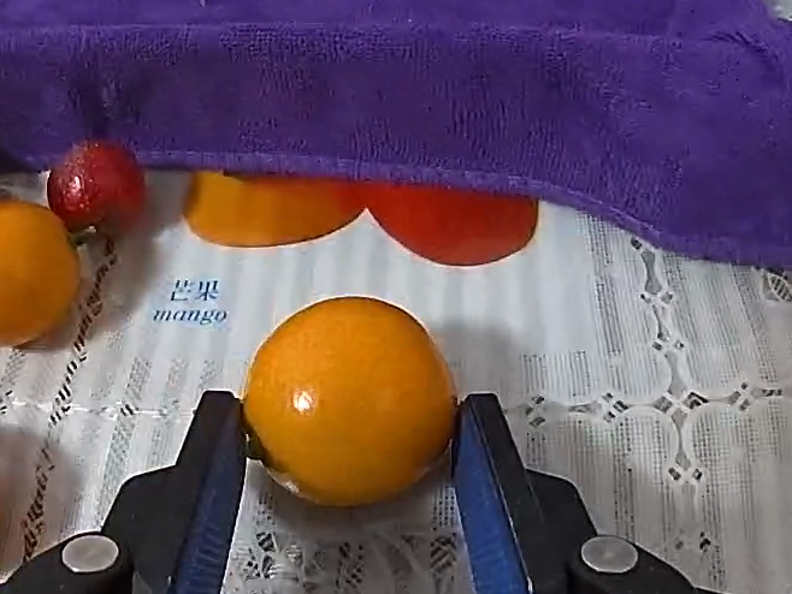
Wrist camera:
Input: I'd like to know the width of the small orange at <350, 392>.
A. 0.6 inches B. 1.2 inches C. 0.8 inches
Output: B
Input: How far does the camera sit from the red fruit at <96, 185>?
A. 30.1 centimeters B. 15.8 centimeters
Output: B
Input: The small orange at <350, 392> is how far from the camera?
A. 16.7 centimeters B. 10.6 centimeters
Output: B
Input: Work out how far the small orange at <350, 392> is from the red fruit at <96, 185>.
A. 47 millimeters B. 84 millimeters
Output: B
